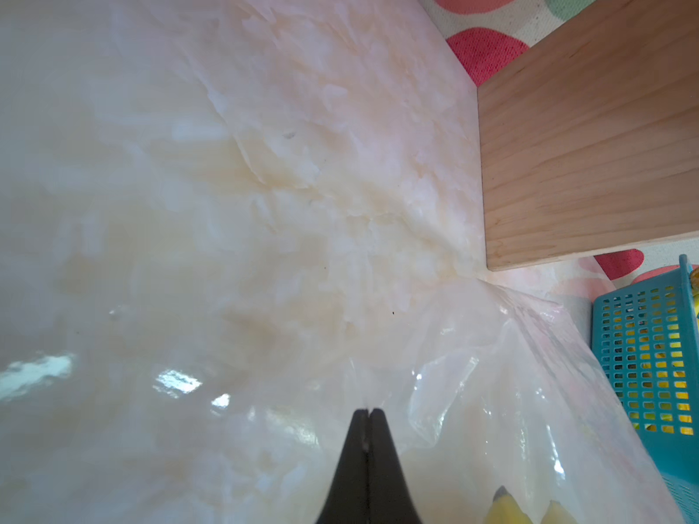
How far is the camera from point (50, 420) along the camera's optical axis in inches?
4.07

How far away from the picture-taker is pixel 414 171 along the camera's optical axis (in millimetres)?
230

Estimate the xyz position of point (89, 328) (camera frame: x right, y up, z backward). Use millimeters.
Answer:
(-92, -22, -112)

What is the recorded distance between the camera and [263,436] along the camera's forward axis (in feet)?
0.449

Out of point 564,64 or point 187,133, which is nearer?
point 187,133

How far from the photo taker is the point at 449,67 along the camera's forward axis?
29.1 centimetres

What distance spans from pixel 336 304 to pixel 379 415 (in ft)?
0.281

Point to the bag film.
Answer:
(499, 385)

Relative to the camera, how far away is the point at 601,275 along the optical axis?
45.8cm

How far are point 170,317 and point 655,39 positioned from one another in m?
0.340

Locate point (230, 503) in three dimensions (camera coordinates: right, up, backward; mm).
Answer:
(-48, -93, -126)

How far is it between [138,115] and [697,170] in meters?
0.301

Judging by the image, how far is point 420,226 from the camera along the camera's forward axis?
0.223m

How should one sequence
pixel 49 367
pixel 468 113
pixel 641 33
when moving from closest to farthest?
pixel 49 367 → pixel 641 33 → pixel 468 113

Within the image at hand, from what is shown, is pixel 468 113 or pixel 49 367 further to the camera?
pixel 468 113

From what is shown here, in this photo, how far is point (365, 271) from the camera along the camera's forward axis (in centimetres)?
18.6

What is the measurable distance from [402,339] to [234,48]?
0.187 metres

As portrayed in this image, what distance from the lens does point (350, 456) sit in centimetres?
7.4
